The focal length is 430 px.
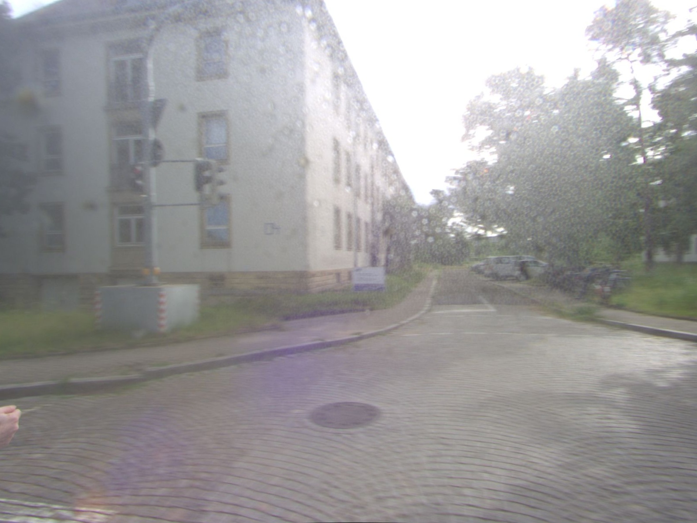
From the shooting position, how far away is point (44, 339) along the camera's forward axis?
302 inches

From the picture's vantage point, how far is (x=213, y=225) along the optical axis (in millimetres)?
18954

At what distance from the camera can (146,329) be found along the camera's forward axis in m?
8.28

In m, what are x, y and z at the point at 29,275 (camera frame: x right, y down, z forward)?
(-15.36, 0.66, 20.83)

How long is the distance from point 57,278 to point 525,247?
2510 cm

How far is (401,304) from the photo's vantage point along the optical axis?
51.0 feet

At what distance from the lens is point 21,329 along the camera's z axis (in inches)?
311

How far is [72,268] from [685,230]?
159 ft

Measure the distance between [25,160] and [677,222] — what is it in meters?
49.5

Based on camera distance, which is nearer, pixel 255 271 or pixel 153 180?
pixel 153 180

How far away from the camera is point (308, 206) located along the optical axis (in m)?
17.9

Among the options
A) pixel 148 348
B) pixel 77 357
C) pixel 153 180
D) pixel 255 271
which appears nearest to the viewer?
pixel 77 357

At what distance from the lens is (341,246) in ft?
76.6

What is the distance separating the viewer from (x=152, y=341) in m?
7.98

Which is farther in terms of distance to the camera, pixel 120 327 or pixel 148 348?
pixel 120 327

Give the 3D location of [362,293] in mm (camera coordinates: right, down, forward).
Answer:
(538, 1158, 15922)

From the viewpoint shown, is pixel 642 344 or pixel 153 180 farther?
pixel 153 180

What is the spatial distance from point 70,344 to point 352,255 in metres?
19.7

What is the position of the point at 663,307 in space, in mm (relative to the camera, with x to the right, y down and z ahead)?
(8588, 1212, 11539)

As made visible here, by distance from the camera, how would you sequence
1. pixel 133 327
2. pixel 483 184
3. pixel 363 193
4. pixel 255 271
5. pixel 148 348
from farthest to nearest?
pixel 363 193 > pixel 483 184 > pixel 255 271 > pixel 133 327 > pixel 148 348

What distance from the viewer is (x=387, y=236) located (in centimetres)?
4381

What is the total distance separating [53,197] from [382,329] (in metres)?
18.6

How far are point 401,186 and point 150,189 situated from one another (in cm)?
5187
